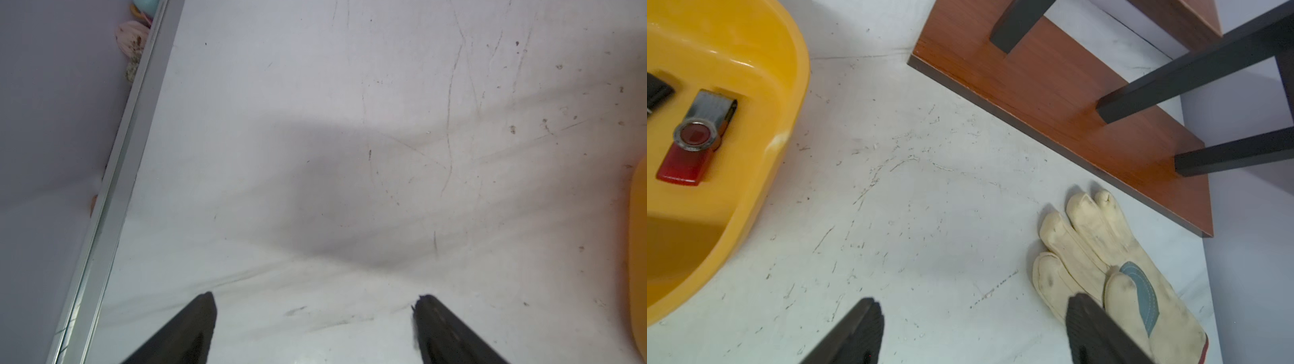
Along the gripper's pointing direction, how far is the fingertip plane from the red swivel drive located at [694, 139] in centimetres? 8.1
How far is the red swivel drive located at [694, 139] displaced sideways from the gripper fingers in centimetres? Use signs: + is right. -16.5
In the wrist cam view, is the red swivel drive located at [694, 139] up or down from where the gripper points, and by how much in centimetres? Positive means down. -2.7
